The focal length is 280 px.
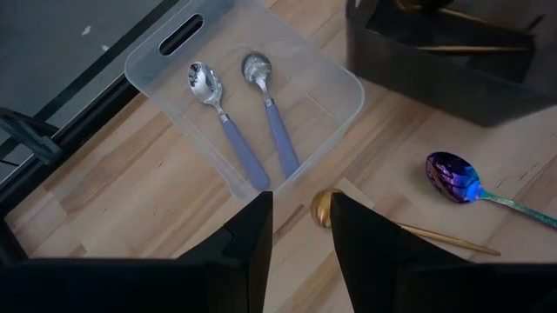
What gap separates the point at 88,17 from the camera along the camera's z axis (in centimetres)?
150.2

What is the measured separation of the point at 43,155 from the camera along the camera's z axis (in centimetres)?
30.6

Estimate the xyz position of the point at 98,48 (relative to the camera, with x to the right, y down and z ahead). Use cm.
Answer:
(-93.7, -57.3, 143.7)

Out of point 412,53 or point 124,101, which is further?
point 124,101

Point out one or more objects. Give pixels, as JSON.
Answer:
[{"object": "clear plastic bin", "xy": [324, 74]}]

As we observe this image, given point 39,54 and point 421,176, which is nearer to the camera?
point 421,176

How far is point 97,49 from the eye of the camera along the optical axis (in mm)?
1434

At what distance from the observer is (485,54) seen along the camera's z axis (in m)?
0.31

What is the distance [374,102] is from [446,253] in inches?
10.57

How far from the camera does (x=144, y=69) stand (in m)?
0.29

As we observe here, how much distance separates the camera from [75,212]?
31.8 cm

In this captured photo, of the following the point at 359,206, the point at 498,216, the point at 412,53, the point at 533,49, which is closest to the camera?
the point at 359,206

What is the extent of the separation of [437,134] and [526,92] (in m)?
0.09

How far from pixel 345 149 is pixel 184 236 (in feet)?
0.64

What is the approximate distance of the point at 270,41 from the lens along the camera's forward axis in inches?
13.51

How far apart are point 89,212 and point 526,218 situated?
452 mm

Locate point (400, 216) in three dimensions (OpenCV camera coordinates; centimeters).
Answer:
(11.8, 5.7, 27.7)

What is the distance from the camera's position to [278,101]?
323 mm
